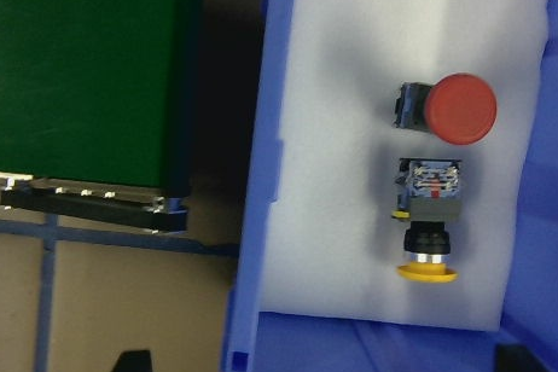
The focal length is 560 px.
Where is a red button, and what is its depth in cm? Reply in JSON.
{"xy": [461, 102], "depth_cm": 30.0}
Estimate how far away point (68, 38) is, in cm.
32.4
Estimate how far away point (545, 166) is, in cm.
35.9
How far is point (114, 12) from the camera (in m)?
0.32
